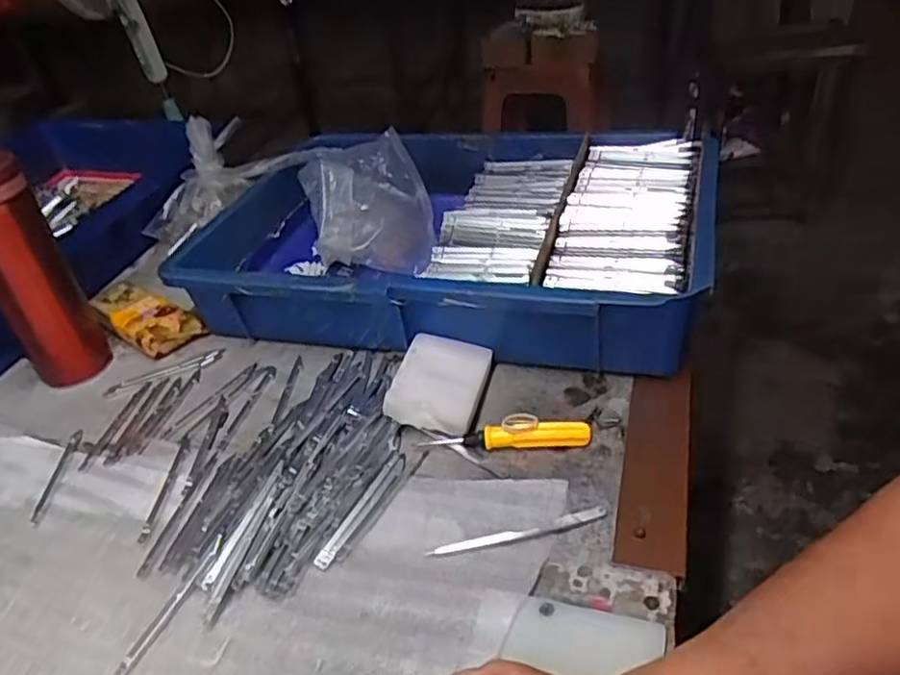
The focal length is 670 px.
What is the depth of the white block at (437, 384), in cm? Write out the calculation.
Opposite edges: (451, 339), (423, 429)
Real span across the line of sight ~ 7.0 cm
Apparent span = sqrt((451 - 423)**2 + (429 - 339)**2) = 94 px
Depth = focal length * real span / apparent span = 670 * 7.0 / 94 = 49.9 cm
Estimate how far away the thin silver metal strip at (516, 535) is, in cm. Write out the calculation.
Opposite edges: (425, 555), (607, 510)
Real span across the line of sight ~ 11.1 cm
Apparent span = sqrt((607 - 425)**2 + (555 - 510)**2) = 187 px
Depth = focal length * real span / apparent span = 670 * 11.1 / 187 = 39.8 cm
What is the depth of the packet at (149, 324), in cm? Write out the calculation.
Opposite edges: (96, 296), (187, 343)
Real span across the line of sight ~ 9.2 cm
Apparent span = sqrt((187 - 96)**2 + (343 - 296)**2) = 102 px
Depth = focal length * real span / apparent span = 670 * 9.2 / 102 = 60.4 cm
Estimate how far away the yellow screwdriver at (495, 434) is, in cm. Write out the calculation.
Opposite edges: (421, 443), (591, 439)
Real span across the line of sight ~ 11.5 cm
Apparent span = sqrt((591 - 421)**2 + (443 - 439)**2) = 170 px
Depth = focal length * real span / apparent span = 670 * 11.5 / 170 = 45.3 cm
